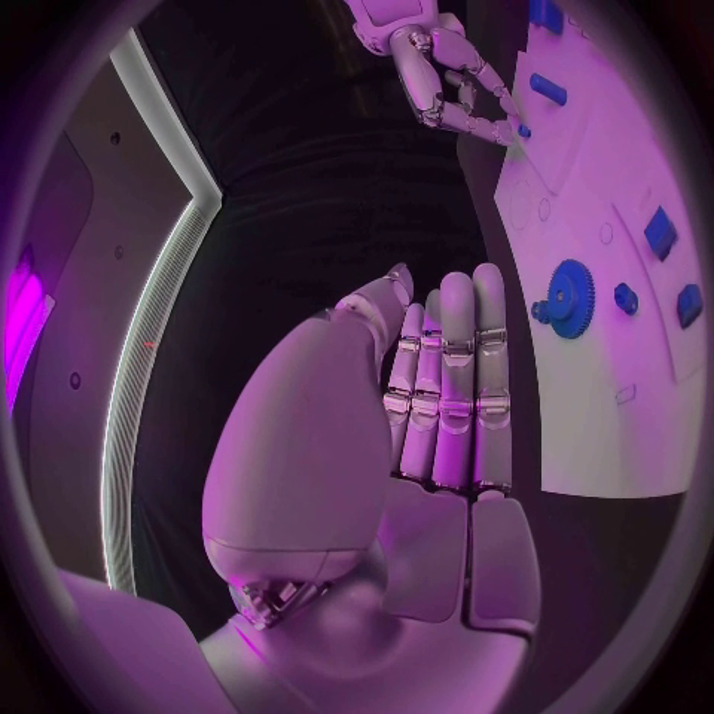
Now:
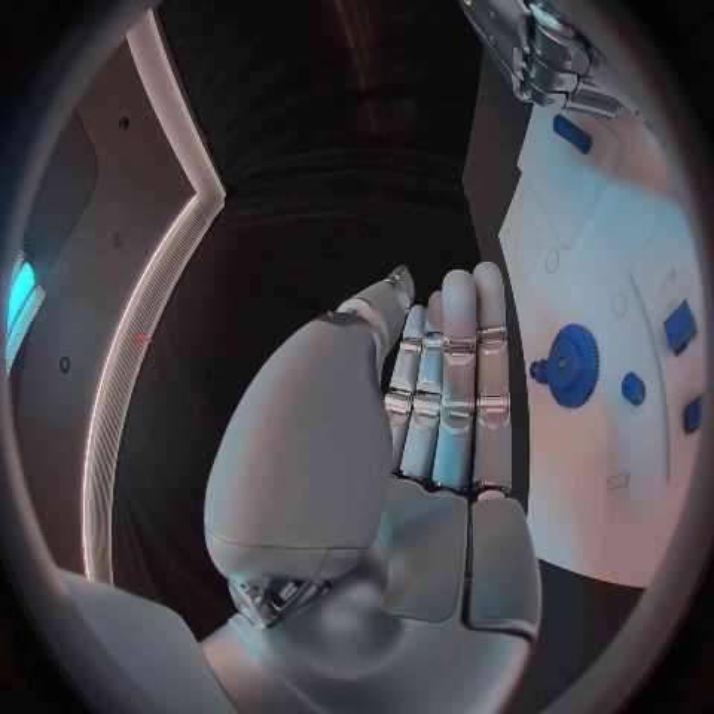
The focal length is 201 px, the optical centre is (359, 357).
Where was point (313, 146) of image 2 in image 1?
[305, 136]
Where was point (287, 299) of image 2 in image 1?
[292, 286]
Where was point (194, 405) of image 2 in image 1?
[206, 401]
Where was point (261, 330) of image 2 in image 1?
[268, 319]
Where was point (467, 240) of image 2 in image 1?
[465, 211]
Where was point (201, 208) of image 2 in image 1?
[199, 211]
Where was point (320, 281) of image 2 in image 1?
[323, 265]
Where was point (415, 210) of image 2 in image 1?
[412, 187]
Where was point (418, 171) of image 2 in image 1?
[412, 150]
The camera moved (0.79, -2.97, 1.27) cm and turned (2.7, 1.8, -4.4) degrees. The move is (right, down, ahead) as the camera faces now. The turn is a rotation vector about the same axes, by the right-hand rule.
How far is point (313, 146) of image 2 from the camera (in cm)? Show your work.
Match in image 1: (305, 136)
Lens distortion: too large to triangulate
Depth by eye ≈ 86.7 cm
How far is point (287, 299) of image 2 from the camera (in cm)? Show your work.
Match in image 1: (292, 286)
Lens distortion: too large to triangulate
Depth by eye ≈ 71.8 cm
